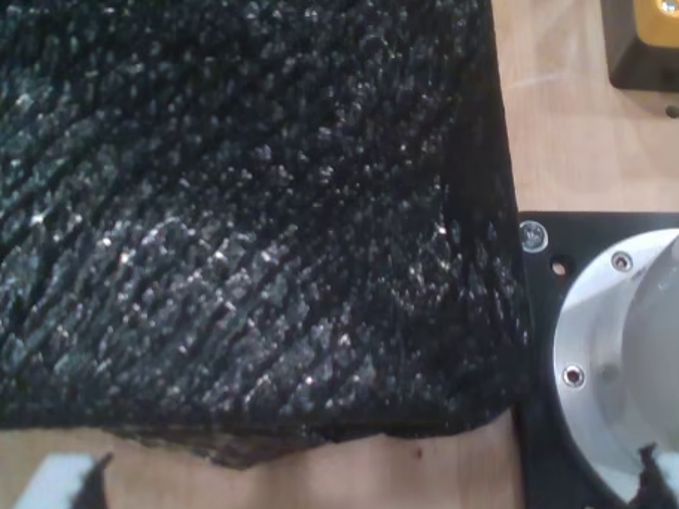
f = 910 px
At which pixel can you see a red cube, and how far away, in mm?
not in frame
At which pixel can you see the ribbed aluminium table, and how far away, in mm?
not found
